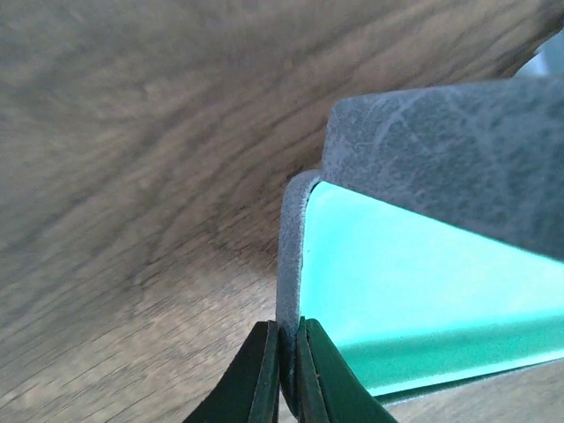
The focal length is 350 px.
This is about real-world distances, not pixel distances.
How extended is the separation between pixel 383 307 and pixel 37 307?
13.1 cm

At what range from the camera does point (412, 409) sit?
16.1 cm

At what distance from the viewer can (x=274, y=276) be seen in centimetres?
14.2

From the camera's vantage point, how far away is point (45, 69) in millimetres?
119

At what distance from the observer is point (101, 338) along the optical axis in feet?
0.435

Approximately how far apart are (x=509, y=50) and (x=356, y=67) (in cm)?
7.1

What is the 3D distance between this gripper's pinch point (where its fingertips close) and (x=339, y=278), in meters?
0.038

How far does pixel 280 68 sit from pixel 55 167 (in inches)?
3.57

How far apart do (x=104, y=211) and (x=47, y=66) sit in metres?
0.054

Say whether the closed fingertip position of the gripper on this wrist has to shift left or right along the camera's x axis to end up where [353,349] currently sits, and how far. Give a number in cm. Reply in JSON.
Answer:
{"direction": "right", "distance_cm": 2.6}

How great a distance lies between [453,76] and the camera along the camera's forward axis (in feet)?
0.478

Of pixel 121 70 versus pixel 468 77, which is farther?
pixel 468 77

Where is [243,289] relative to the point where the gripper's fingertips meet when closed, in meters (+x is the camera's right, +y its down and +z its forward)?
(-0.018, -0.004, 0.045)

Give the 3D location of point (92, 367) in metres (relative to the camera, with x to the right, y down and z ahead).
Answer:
(-0.075, 0.060, 0.133)

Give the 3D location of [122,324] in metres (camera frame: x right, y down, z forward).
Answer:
(-0.064, 0.043, 0.133)

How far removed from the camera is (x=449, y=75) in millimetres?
145

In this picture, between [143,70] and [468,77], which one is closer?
[143,70]

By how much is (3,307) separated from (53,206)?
0.042 meters

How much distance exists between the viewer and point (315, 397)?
0.056 metres

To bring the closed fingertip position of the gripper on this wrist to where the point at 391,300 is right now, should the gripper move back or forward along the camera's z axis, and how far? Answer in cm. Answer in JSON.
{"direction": "forward", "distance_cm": 3.8}

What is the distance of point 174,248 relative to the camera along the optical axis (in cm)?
13.4

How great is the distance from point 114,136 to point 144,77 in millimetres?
24

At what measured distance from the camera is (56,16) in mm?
118

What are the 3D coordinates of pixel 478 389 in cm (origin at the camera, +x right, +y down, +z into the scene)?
(9.5, 8.6, 16.7)

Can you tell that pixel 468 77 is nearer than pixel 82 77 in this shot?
No
